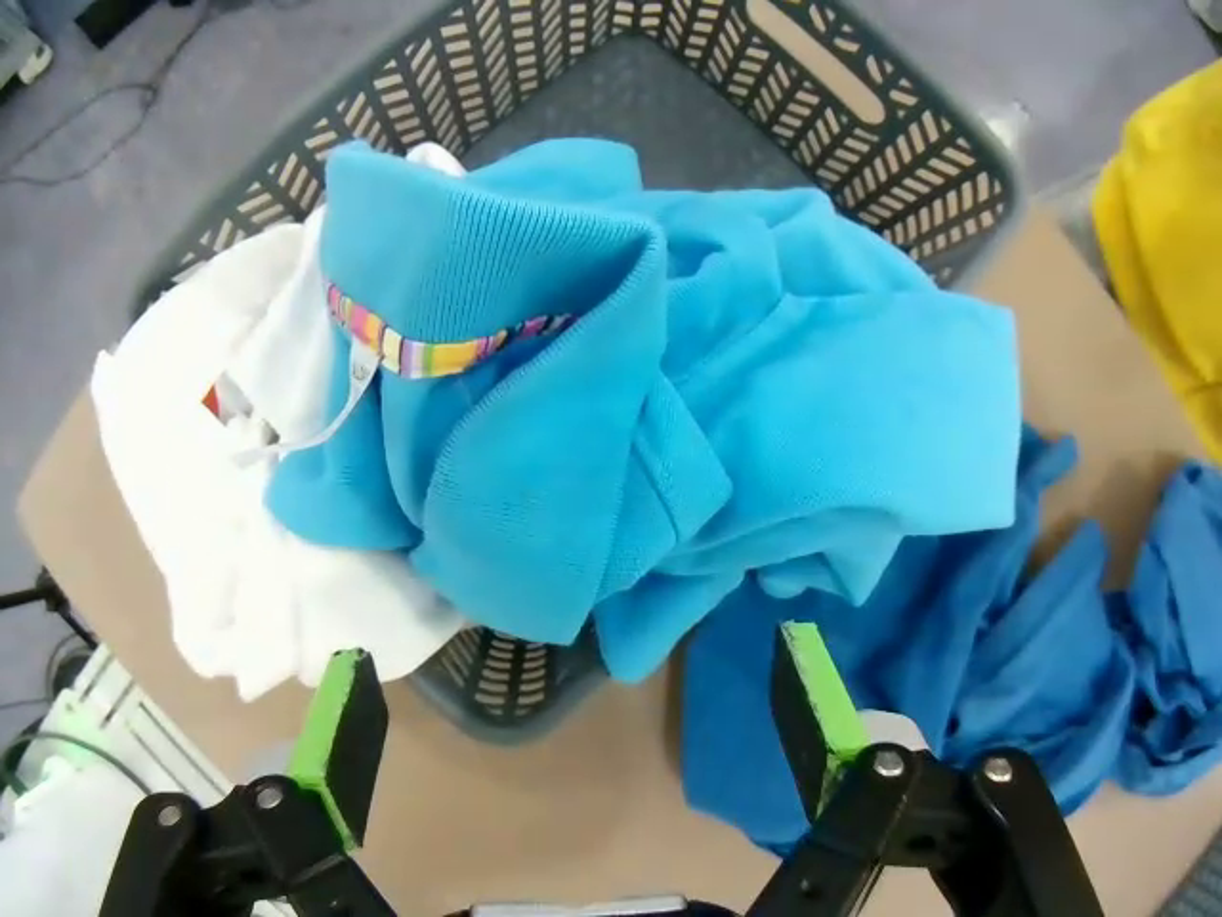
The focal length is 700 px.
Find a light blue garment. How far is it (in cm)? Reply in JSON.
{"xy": [766, 400], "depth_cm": 18.9}
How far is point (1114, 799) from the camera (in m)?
0.374
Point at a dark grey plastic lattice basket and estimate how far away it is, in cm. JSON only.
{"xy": [846, 119], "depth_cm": 28.5}
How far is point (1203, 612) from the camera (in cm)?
29.0
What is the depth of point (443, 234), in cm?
12.7
